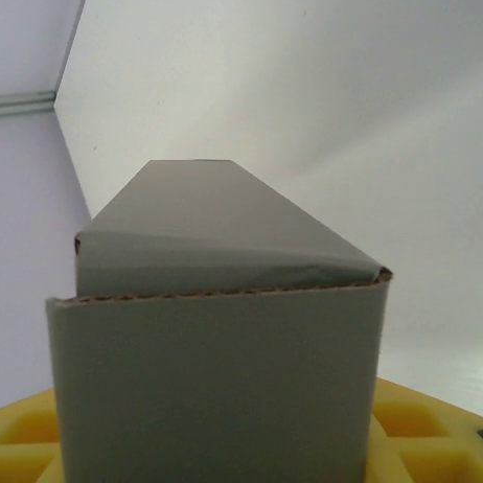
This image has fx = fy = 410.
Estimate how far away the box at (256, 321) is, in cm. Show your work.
Real size ≈ 4.2 cm
Edges: (48, 321), (382, 321)
Size in pixels = 382 − 48 = 334 px
Distance = focal length × real size ÷ size in pixels = 410 × 4.2 ÷ 334 = 5.2 cm
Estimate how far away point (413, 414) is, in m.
0.069
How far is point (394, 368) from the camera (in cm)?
27.5
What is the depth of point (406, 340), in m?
0.263
